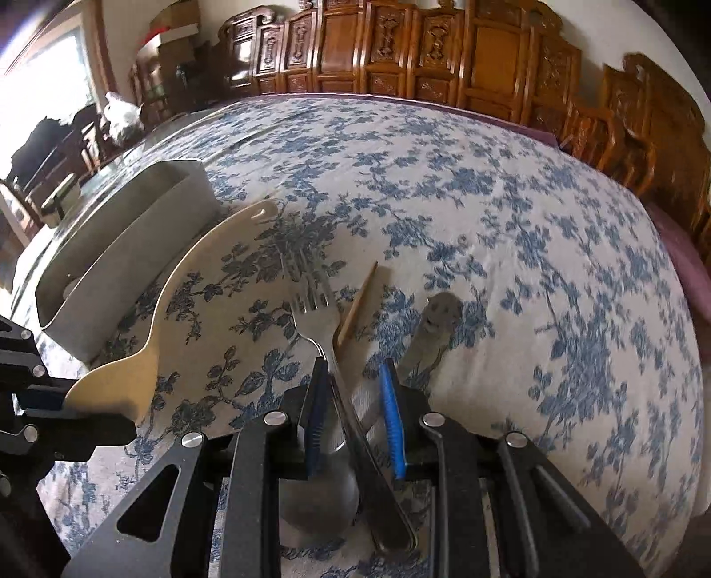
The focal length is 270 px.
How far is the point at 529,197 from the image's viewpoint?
0.238 meters

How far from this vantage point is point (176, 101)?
1.094m

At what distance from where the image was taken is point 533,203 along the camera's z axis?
23.2 centimetres

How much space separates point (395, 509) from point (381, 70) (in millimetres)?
1345

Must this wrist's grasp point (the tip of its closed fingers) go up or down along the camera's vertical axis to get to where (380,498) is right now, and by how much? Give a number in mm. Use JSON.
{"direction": "down", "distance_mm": 51}

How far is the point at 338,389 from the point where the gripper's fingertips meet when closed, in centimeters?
1.1

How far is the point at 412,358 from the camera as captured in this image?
0.143 meters

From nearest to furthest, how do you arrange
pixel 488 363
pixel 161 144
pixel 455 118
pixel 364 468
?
pixel 364 468
pixel 488 363
pixel 455 118
pixel 161 144

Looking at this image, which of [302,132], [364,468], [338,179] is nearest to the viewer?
[364,468]

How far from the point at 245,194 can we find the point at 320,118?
0.264 m

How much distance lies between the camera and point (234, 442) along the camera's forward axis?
70 millimetres

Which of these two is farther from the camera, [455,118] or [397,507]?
[455,118]

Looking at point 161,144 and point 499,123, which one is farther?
point 499,123

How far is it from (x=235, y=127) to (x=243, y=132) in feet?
0.201

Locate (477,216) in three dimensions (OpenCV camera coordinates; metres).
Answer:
(0.108, -0.073, 0.214)

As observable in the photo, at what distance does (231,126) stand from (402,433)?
59.8 centimetres

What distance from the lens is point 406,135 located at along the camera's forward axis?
0.330 metres

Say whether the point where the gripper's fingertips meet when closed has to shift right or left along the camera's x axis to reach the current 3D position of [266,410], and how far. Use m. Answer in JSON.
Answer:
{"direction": "left", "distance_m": 0.046}

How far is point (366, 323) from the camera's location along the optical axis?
0.157 meters

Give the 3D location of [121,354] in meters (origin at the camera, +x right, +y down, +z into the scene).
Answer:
(-0.173, 0.040, 0.146)

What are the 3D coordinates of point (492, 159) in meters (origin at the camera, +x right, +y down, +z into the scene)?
(0.180, -0.184, 0.290)

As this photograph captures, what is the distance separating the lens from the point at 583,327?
0.474ft

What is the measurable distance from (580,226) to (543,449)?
0.240 metres

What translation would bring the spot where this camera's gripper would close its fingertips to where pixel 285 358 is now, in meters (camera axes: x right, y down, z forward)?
(-0.039, -0.004, 0.016)

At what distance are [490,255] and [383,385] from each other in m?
0.138

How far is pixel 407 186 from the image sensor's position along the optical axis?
9.53 inches
